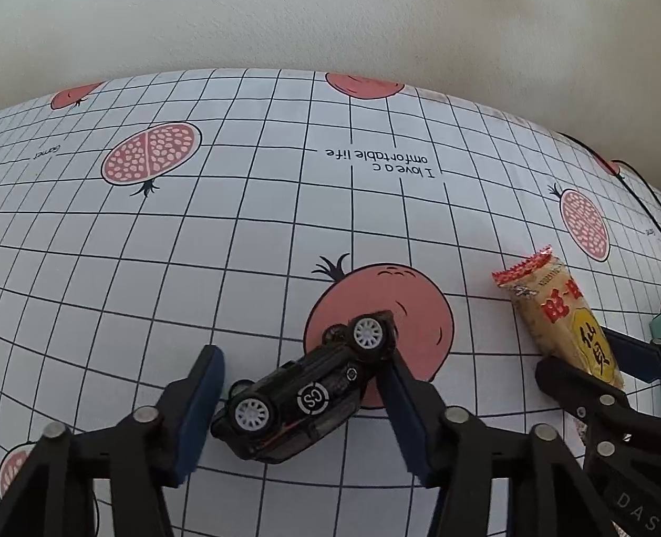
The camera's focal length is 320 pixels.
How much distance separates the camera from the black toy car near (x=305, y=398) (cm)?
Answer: The black toy car near (x=305, y=398) sits about 9.2 centimeters away.
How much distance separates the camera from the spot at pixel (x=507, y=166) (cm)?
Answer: The spot at pixel (x=507, y=166) sits about 21.1 centimeters away.
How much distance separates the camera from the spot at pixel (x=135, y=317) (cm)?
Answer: The spot at pixel (x=135, y=317) sits about 12.7 centimeters away.
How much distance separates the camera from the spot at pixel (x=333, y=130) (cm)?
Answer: The spot at pixel (x=333, y=130) sits about 20.3 centimeters away.
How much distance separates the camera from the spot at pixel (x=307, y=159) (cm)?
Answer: The spot at pixel (x=307, y=159) sits about 18.6 centimeters away.
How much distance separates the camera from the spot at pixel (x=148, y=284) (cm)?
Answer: The spot at pixel (x=148, y=284) sits about 13.6 centimeters away.
